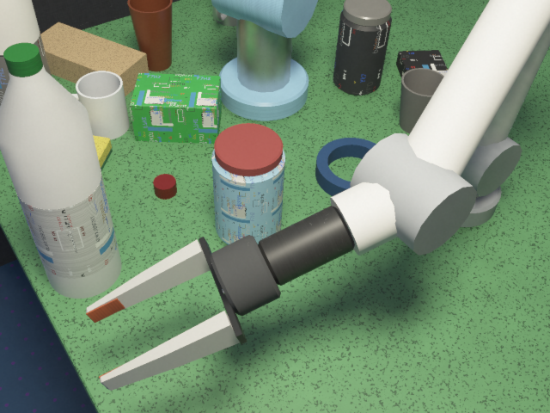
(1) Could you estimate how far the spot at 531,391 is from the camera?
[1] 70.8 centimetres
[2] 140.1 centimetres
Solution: 1
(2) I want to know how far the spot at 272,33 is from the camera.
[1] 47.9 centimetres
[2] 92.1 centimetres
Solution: 2
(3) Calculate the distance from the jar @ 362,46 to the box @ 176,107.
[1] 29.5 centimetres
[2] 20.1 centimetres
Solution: 1
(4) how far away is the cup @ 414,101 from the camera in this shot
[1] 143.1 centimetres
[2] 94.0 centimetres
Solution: 2
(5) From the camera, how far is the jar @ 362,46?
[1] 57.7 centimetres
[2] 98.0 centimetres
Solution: 2
